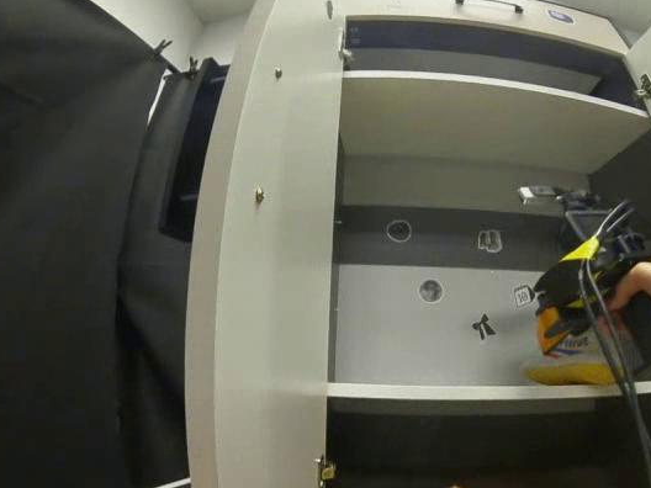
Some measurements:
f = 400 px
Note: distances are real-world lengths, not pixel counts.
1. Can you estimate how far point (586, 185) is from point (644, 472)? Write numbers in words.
Fifty-nine centimetres.
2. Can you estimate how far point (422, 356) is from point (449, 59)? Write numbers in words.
Fifty-nine centimetres.
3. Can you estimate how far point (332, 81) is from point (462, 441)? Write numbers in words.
Sixty-one centimetres.
